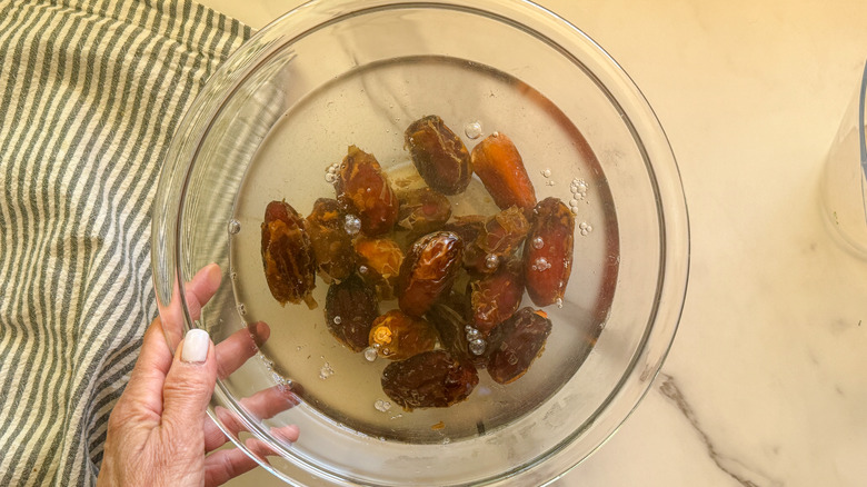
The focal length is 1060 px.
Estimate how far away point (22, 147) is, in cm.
47.6
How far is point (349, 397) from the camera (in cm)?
46.9
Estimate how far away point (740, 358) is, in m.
0.492
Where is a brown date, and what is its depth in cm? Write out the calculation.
Location: (287, 255)
Edge pixels: (277, 201), (297, 302)
Span in the image = √((297 − 277)² + (302 − 201)²) = 103 px
Actual span ≈ 4.4 cm
Depth = focal length × actual span ÷ span in the image = 1060 × 4.4 ÷ 103 = 45.3 cm
